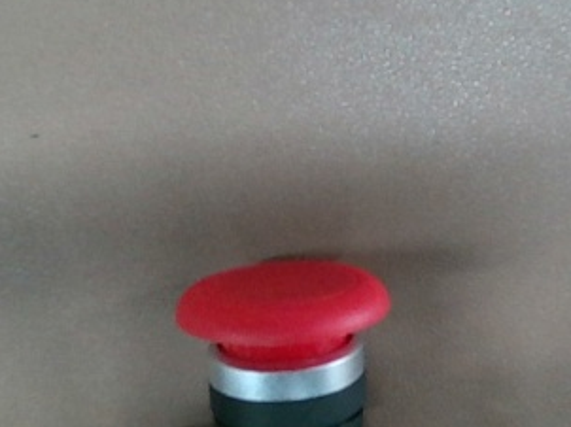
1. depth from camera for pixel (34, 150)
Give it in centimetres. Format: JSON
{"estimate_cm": 15.7}
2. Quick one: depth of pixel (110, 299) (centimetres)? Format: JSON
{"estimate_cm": 15.9}
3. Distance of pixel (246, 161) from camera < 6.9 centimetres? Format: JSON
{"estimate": false}
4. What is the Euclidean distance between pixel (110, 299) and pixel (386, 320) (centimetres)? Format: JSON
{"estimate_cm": 5.9}
